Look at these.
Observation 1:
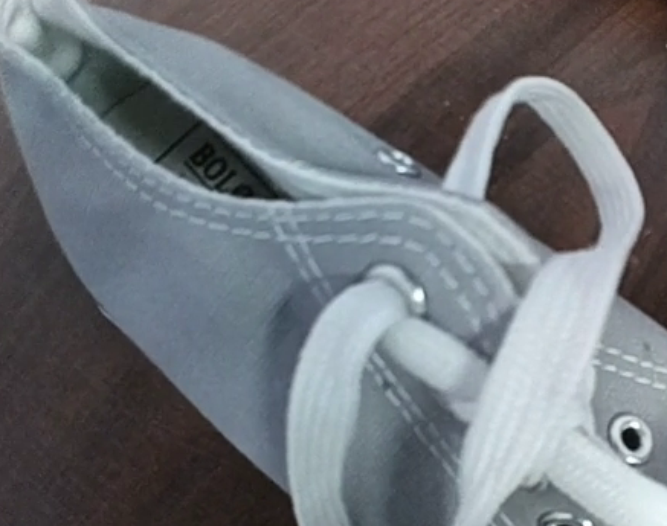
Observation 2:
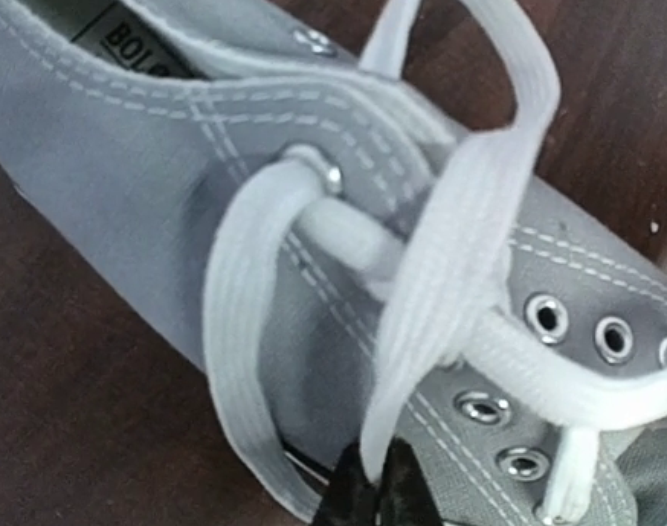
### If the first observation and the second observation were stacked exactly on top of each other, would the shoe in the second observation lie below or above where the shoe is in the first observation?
Above

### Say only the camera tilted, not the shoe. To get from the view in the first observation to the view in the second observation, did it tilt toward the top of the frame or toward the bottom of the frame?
Toward the bottom of the frame

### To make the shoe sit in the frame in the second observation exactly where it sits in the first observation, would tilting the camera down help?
No

